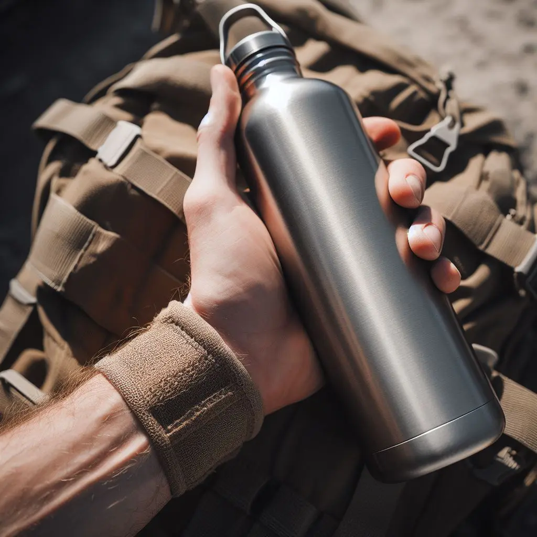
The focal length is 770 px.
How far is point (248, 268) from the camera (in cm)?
43.2
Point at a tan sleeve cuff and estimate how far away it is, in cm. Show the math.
Position in the image: (185, 395)
Opposite edges: (153, 322), (218, 464)
Size in the image = √((218 - 153)² + (464 - 322)²) = 156 px
Real size ≈ 8.1 cm
Depth = focal length × real size / size in the image = 770 × 8.1 / 156 = 40.0 cm
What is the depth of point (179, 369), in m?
0.40
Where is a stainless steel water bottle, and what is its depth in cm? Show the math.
Position in the image: (355, 265)
Opposite edges: (239, 7), (445, 464)
Size in the image = √((445 - 239)² + (464 - 7)²) = 501 px
Real size ≈ 26.4 cm
Depth = focal length × real size / size in the image = 770 × 26.4 / 501 = 40.6 cm
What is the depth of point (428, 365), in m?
0.39
